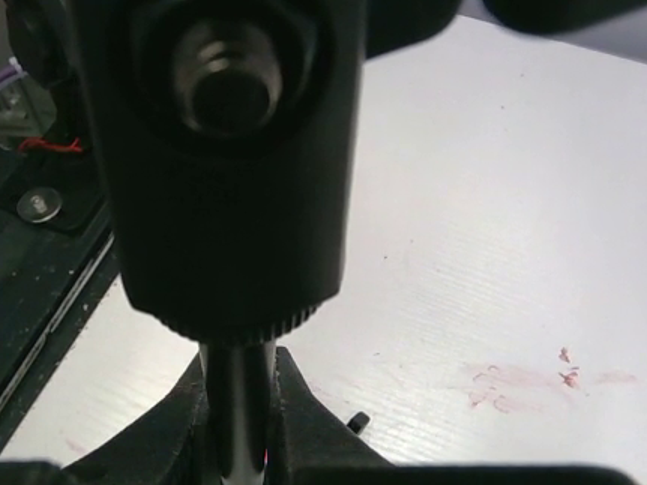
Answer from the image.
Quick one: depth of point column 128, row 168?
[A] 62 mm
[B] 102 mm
A
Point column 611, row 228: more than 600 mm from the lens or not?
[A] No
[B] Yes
A
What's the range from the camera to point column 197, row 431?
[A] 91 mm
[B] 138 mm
A
